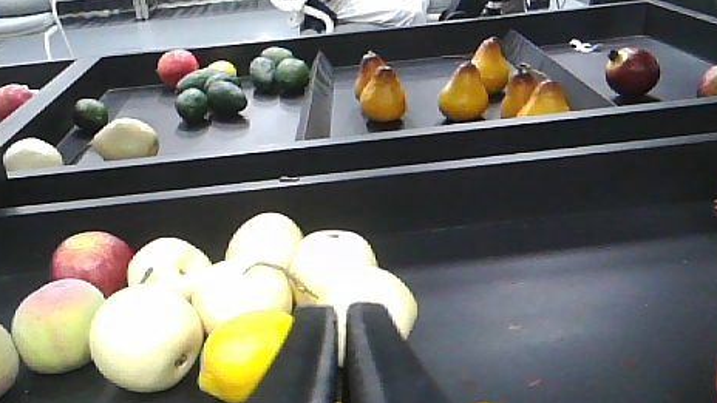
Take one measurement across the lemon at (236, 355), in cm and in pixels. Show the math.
Actual size ≈ 7.0 cm
Endpoints: (213, 394), (263, 311)
Apparent size = √((263 - 213)² + (394 - 311)²) = 97 px
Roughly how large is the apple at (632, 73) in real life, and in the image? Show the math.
Actual size ≈ 7.6 cm
Endpoints: (632, 47), (632, 96)
Apparent size = 96 - 47 = 49 px
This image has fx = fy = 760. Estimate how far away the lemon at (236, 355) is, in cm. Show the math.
Distance from the camera = focal length × actual size / apparent size = 760 × 7.0 / 97 = 54.8 cm
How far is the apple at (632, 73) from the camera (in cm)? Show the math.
Distance from the camera = focal length × actual size / apparent size = 760 × 7.6 / 49 = 117.9 cm
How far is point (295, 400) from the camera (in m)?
0.087
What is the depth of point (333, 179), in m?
0.816
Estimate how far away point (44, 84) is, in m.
1.583
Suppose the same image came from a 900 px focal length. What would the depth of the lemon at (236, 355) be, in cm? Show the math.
Distance from the camera = focal length × actual size / apparent size = 900 × 7.0 / 97 = 64.9 cm
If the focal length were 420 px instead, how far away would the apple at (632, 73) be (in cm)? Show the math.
Distance from the camera = focal length × actual size / apparent size = 420 × 7.6 / 49 = 65.1 cm
